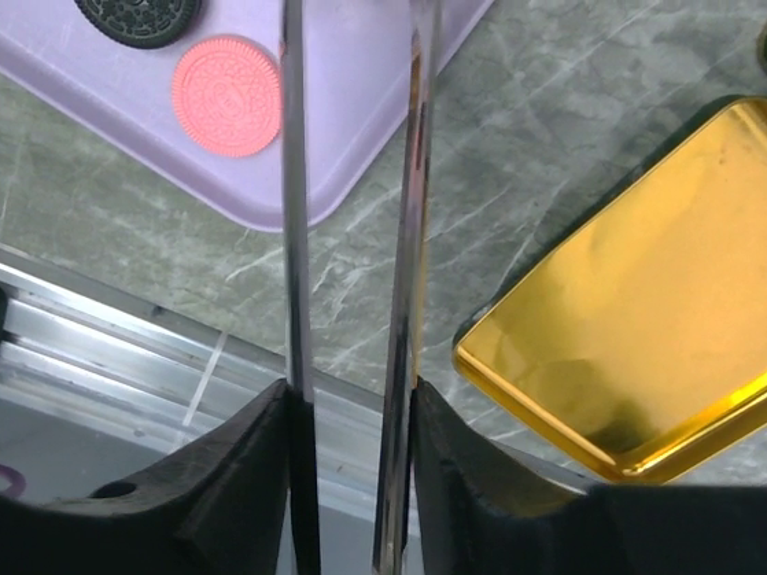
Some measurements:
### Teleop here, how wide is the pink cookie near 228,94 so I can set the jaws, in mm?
43 mm

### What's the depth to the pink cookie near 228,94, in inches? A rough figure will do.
8 in

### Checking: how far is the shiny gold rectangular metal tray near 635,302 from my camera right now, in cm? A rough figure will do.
27 cm

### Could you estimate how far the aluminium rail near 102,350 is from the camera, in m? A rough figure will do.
0.29 m

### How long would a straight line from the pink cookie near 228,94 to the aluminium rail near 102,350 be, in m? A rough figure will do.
0.16 m

